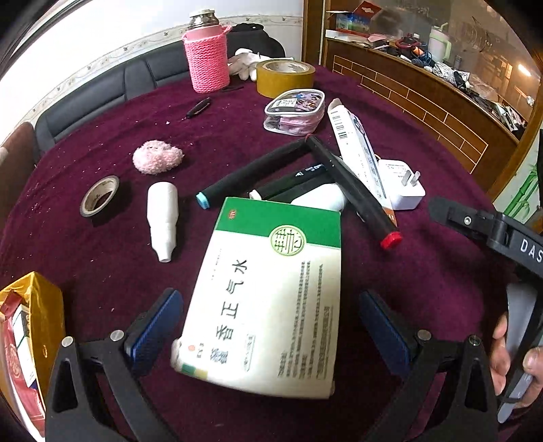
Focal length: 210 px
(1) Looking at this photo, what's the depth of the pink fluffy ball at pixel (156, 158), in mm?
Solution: The depth is 177 millimeters.
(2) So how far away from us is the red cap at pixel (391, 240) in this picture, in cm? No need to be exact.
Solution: The camera is 11 centimeters from the red cap at pixel (391, 240).
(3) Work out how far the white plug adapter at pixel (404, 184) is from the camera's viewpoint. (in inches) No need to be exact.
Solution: It's about 6 inches away.
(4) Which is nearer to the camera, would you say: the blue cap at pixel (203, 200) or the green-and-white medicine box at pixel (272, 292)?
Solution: The green-and-white medicine box, I think.
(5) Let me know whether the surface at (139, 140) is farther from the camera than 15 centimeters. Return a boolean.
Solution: true
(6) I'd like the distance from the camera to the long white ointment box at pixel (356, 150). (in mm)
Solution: Approximately 156 millimeters.
